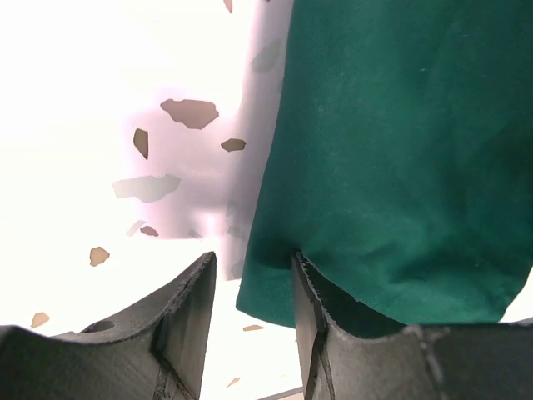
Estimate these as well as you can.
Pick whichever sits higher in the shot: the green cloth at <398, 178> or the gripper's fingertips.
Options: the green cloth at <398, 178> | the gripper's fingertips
the green cloth at <398, 178>
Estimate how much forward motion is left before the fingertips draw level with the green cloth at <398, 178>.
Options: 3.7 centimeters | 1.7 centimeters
3.7 centimeters
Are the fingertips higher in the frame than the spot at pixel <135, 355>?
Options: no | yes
yes
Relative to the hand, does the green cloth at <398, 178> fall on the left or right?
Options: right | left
right
